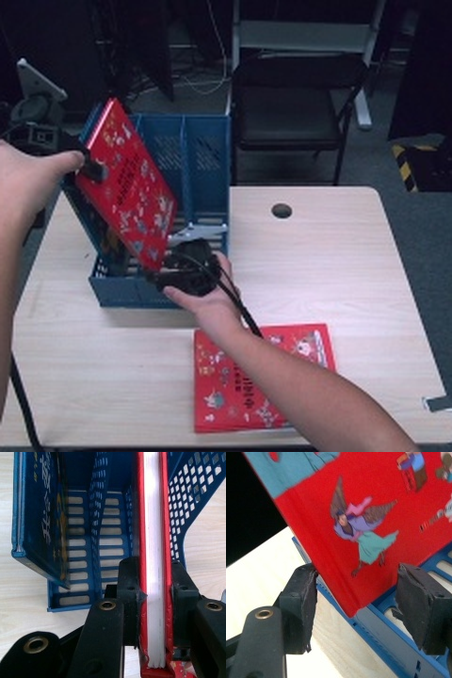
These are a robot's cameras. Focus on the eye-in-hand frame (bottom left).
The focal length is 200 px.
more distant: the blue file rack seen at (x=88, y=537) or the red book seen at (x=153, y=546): the blue file rack
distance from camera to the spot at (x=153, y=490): 94 mm
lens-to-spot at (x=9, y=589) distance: 397 mm
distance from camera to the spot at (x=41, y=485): 178 mm
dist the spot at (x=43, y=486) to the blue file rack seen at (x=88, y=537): 254 mm
